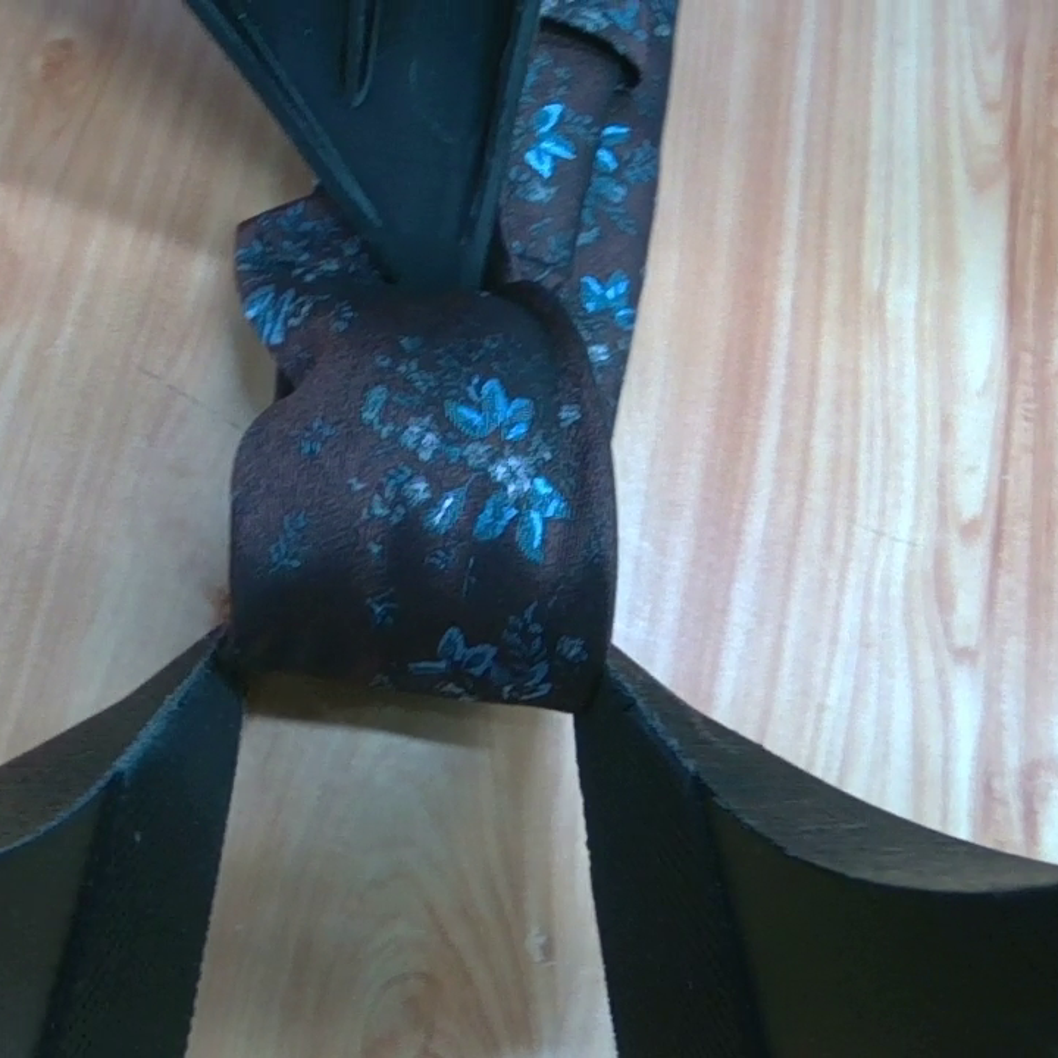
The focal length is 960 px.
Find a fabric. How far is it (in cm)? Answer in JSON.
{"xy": [420, 560], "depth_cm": 12.3}
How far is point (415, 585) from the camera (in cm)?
12.3
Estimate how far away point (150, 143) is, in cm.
17.1
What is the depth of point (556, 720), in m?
0.160
